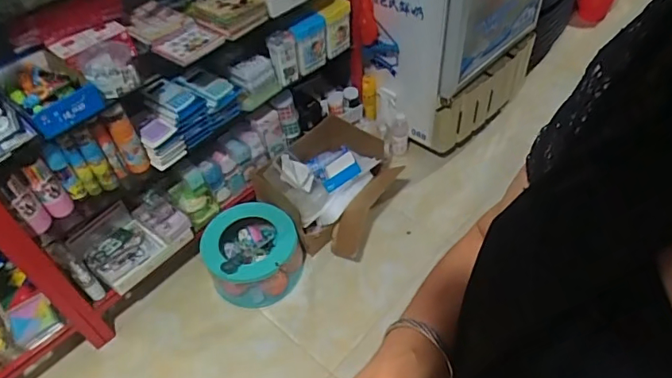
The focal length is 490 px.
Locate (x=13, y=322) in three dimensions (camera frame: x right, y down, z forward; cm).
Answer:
(-82.0, 34.1, 125.1)

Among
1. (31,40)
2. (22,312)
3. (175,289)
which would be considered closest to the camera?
(31,40)

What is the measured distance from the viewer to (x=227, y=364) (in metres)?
1.366

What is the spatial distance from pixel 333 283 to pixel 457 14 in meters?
0.911

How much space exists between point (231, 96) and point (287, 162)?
0.916 feet

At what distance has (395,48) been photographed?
1726 mm

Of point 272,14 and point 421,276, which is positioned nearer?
point 272,14

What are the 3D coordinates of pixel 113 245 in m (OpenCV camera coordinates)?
(-0.640, 0.163, 1.411)

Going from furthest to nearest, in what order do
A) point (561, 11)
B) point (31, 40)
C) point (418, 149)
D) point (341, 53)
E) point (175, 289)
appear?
point (561, 11) → point (418, 149) → point (341, 53) → point (175, 289) → point (31, 40)

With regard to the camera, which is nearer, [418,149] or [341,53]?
[341,53]

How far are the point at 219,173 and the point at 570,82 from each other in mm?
1933

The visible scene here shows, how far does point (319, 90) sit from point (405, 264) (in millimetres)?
692

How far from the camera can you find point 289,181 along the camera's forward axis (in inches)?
62.89

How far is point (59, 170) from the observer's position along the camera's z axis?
1143 millimetres

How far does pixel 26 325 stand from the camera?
125.9cm

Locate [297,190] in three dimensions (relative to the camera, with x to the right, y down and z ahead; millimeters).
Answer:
(-127, 4, 1618)

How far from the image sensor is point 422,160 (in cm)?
186.5

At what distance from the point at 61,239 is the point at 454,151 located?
53.66 inches

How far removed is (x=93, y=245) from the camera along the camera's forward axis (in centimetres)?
140.6

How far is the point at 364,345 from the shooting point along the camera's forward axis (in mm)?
1407

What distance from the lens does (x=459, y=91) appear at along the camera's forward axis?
1707 millimetres

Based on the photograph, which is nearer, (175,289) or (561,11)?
(175,289)

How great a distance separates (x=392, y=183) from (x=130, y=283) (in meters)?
0.893
